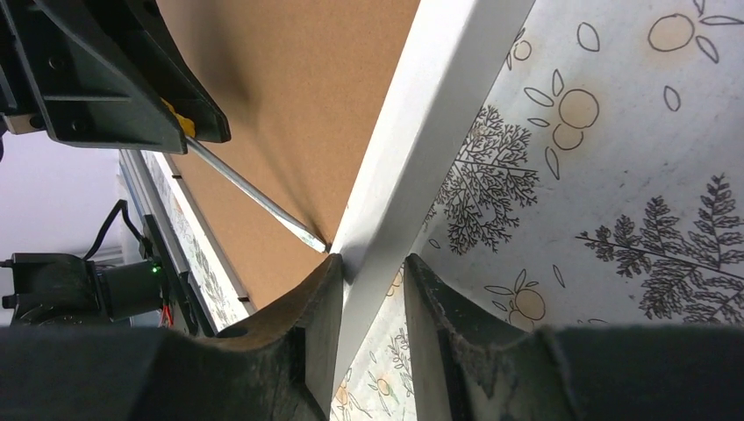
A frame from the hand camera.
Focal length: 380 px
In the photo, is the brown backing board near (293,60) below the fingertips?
no
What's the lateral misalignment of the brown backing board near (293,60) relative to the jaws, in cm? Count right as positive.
-3.4
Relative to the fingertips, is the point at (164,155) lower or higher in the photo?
higher
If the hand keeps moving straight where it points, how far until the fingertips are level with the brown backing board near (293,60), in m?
0.072
